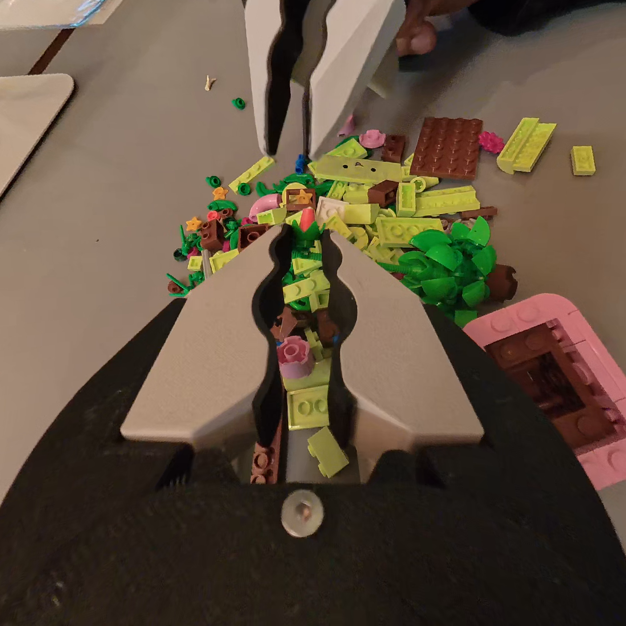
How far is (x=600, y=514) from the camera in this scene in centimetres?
5.9

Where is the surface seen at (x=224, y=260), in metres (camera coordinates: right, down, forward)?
(-0.047, -0.030, 0.184)

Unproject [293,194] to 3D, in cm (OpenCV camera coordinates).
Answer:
(-1.1, -6.8, 19.0)

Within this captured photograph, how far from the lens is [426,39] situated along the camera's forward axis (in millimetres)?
178

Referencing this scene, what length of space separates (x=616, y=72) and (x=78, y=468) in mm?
292

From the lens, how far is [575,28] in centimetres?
20.2

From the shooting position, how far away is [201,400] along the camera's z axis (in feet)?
0.24

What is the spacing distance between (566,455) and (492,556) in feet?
0.09

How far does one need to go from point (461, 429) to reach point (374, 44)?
0.13 m

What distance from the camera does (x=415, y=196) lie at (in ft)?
0.56

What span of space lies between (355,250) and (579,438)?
79 millimetres

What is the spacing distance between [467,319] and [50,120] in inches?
13.85

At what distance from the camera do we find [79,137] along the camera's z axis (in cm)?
26.7

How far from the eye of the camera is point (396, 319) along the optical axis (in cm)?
9.1

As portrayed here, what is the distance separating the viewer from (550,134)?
174 millimetres

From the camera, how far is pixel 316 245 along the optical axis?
0.16 meters

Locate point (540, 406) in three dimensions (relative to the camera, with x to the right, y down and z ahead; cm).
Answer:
(6.4, 2.5, 10.7)
